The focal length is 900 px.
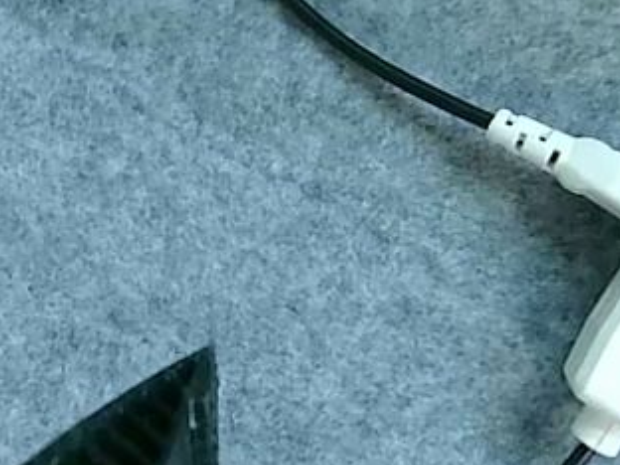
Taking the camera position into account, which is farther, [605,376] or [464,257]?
[464,257]

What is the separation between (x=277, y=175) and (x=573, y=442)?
0.281 ft

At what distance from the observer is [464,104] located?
19.1 centimetres

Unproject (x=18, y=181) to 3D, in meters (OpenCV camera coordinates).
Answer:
(-0.068, -0.012, 0.208)

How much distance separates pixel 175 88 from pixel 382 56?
0.047m

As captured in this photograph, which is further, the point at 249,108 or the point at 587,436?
the point at 249,108

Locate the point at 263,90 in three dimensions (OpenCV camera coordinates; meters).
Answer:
(-0.011, -0.032, 0.203)

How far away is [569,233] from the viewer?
0.195 m

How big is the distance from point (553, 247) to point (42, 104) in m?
0.120

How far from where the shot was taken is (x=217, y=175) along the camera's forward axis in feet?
0.667

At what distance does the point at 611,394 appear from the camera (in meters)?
0.167

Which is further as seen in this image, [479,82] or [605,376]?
[479,82]

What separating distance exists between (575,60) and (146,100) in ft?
0.312

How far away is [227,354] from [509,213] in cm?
7.0

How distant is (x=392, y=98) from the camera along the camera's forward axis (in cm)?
20.0

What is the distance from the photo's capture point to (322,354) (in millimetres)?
199

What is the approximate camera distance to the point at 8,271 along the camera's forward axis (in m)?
0.208

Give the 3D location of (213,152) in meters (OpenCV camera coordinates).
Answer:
(-0.022, -0.018, 0.204)

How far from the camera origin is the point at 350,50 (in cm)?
19.9

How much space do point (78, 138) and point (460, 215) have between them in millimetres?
89

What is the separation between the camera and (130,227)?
0.205 m
